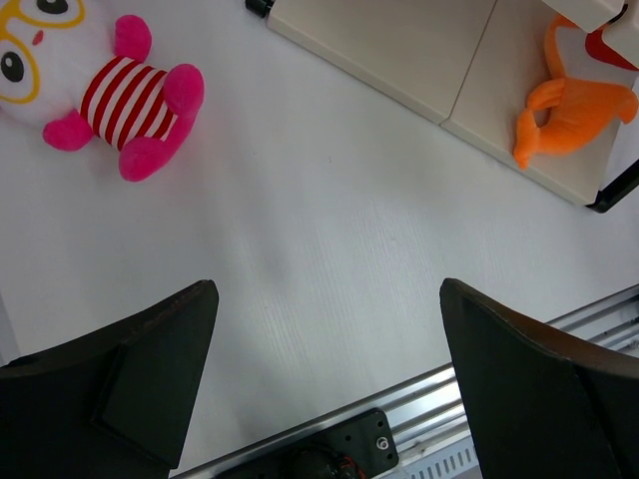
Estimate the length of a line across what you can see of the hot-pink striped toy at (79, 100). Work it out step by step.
True size ≈ 12.8 cm
Endpoints: (58, 149), (115, 20)
Apparent size = √((115 - 58)² + (149 - 20)²) = 141 px
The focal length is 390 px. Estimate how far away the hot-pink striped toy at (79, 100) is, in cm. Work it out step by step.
Depth = focal length · true size / apparent size = 390 · 12.8 / 141 = 35.4 cm
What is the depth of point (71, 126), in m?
0.34
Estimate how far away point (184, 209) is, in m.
0.41
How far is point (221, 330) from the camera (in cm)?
41.1
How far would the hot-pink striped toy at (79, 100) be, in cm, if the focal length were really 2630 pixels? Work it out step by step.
Depth = focal length · true size / apparent size = 2630 · 12.8 / 141 = 238.8 cm
